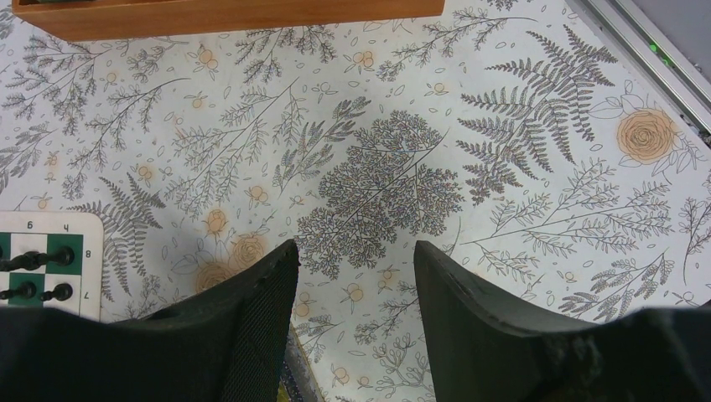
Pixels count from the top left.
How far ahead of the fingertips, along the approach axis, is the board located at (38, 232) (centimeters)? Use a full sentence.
The gripper's remaining advance to be level with the board located at (38, 232) is 11.2 cm.
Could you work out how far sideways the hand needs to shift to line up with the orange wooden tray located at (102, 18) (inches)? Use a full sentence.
Centering the tool tip on the orange wooden tray located at (102, 18) calls for a sideways translation of 8.3 in left.
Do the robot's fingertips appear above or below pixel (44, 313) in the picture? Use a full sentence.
The robot's fingertips appear above pixel (44, 313) in the picture.
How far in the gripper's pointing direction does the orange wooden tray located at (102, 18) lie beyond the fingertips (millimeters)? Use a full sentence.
To be level with the orange wooden tray located at (102, 18), the gripper must still advance 227 mm.
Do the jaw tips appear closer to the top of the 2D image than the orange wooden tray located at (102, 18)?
No.
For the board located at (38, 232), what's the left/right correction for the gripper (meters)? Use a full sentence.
The off-center distance of the board located at (38, 232) from the gripper centerline is 0.298 m left.
